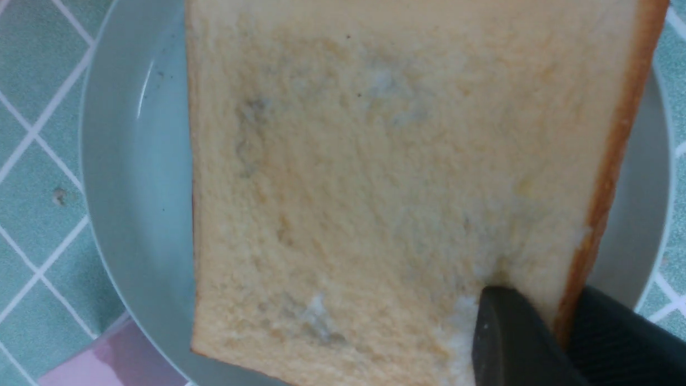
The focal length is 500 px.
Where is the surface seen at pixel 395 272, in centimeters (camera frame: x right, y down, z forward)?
(1.2, 1.8, 11.4)

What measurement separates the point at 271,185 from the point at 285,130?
14 millimetres

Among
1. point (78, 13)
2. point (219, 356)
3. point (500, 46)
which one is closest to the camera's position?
point (500, 46)

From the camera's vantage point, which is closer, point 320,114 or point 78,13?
point 320,114

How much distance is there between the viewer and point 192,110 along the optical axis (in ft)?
0.409

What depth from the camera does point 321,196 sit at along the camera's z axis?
117 mm

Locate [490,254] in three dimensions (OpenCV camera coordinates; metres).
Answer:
(0.031, 0.013, 0.105)

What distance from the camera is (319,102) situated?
0.369 feet

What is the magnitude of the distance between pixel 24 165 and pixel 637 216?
0.233m

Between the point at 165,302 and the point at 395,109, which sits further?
the point at 165,302

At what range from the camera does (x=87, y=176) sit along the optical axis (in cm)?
18.8

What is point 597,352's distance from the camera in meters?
0.095

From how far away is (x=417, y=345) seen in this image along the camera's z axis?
11.6cm

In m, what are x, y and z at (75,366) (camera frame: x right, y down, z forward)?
(-0.100, 0.065, 0.187)

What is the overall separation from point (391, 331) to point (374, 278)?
0.013 metres

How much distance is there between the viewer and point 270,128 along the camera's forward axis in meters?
0.118

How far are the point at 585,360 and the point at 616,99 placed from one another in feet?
0.166

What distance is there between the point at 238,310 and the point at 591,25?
10.2cm

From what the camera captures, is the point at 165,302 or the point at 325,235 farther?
the point at 165,302

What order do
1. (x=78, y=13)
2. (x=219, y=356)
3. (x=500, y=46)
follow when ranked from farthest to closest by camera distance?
(x=78, y=13) → (x=219, y=356) → (x=500, y=46)

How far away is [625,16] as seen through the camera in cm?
8.8

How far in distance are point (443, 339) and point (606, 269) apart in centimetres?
8.0

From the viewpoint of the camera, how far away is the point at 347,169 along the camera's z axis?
11.3cm
